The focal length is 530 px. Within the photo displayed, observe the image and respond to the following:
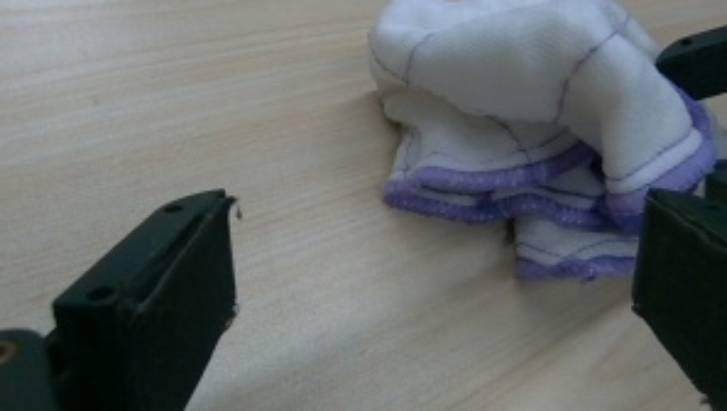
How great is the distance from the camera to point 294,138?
0.580 ft

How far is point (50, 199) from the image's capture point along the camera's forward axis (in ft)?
0.477

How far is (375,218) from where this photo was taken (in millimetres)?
166

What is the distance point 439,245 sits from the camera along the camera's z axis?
16.6 centimetres

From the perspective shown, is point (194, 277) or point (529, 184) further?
point (529, 184)

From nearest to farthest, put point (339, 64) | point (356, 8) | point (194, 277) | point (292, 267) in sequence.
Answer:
point (194, 277) → point (292, 267) → point (339, 64) → point (356, 8)

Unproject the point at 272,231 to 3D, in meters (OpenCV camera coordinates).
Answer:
(-0.026, 0.007, 0.156)

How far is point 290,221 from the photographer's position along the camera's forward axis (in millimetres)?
159

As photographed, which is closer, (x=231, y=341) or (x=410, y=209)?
(x=231, y=341)

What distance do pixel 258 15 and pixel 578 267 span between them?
0.150m

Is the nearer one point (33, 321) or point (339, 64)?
point (33, 321)

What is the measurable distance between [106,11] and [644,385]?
8.51 inches

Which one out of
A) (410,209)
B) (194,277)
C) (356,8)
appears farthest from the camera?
(356,8)

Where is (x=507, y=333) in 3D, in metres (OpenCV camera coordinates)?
(0.042, 0.037, 0.154)

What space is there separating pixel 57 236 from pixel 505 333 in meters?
0.124

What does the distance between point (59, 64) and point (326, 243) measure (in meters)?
0.103

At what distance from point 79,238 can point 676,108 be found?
15.8 cm

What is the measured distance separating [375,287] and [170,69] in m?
0.102

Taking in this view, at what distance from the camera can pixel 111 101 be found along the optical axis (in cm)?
16.8

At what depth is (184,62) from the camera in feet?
0.606

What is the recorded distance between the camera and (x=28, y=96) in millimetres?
162

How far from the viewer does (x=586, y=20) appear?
0.135 meters

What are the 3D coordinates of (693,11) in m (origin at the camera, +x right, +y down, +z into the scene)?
(0.203, -0.119, 0.308)
